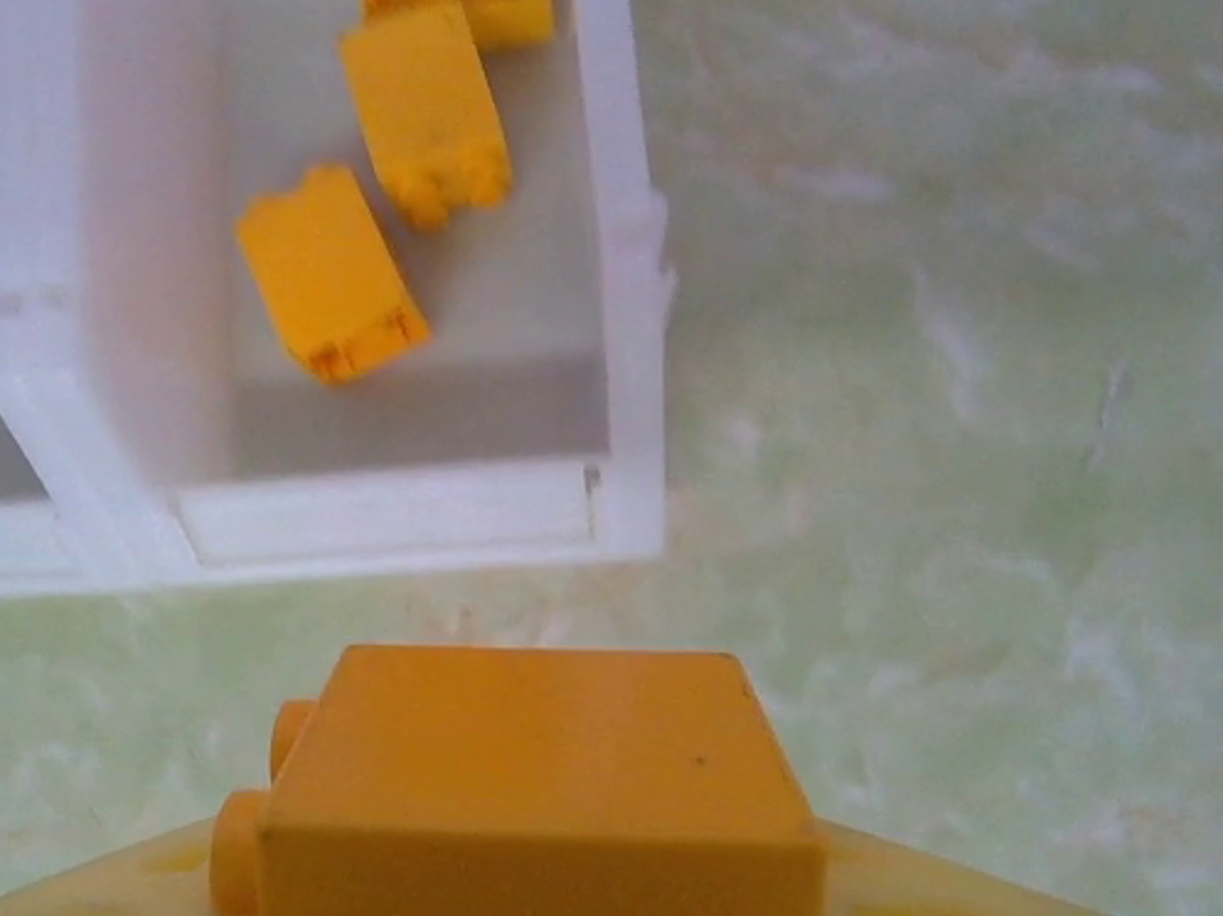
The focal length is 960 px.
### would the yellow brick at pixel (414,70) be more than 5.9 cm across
no

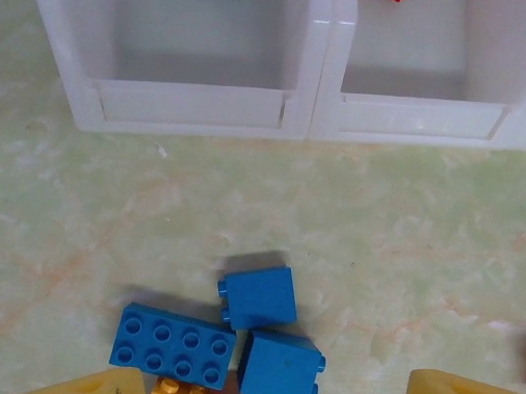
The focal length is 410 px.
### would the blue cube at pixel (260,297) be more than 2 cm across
yes

